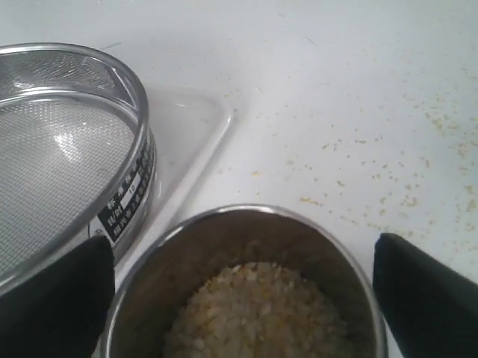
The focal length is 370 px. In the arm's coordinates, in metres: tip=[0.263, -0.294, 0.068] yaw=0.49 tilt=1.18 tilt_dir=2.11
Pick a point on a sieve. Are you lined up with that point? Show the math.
Sieve: at (78, 149)
Where the gripper would land if it went straight down: (259, 331)
Offset right in the image ≈ -0.117 m
Offset up in the image ≈ 0.126 m
Image right, in the arm's axes = (cos(yaw), sin(yaw)) = (cos(0.49), sin(0.49)) = (0.882, 0.471)
Image up, in the arm's axes = (-sin(yaw), cos(yaw)) = (-0.471, 0.882)
Move = offset right × image right + offset up × image up = -0.117 × (0.882, 0.471) + 0.126 × (-0.471, 0.882) = (-0.163, 0.056) m
Goal = tip + move = (0.263, -0.294) + (-0.163, 0.056) = (0.100, -0.238) m
Distance to move = √((-0.163)² + 0.056²) = 0.172 m
Lined up (within 0.02 m)? 0.172 ≥ 0.02, so no
